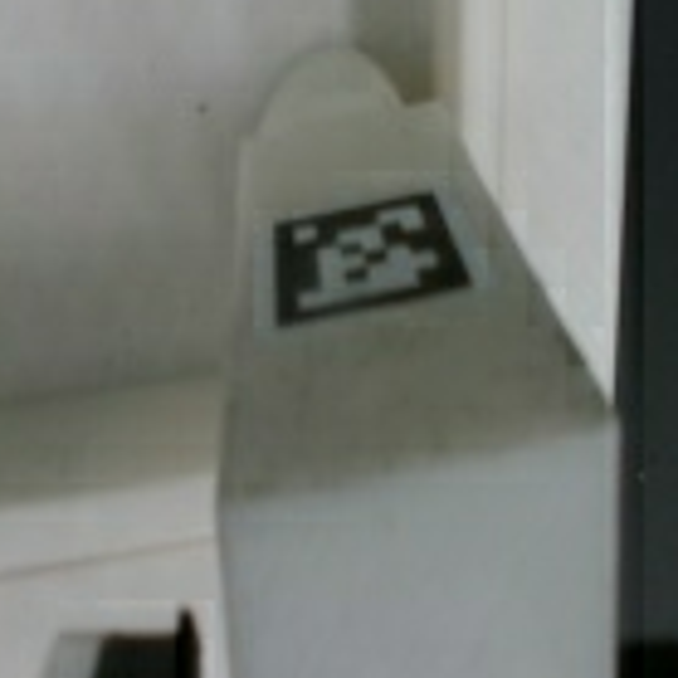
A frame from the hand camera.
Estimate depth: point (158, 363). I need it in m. It's 0.152 m away.
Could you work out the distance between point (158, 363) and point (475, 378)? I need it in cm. Around 9.8 cm, point to point.
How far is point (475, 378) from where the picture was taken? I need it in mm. Point (475, 378) sits about 66 mm away.
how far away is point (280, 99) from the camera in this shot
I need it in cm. The camera is 14.2 cm from point (280, 99).
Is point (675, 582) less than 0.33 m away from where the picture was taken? Yes
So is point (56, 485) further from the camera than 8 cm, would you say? Yes
